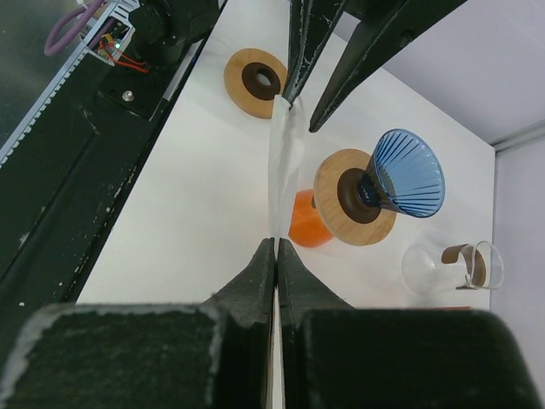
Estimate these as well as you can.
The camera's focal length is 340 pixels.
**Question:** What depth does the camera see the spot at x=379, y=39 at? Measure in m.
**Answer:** 0.17 metres

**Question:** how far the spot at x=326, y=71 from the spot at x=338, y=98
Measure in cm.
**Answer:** 47 centimetres

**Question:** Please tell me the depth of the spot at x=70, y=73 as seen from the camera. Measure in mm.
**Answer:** 433 millimetres

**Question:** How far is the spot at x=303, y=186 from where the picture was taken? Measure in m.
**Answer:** 0.54 metres

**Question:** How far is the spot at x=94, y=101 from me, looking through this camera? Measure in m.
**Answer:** 0.44 metres

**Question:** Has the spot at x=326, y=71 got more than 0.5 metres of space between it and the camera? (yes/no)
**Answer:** yes

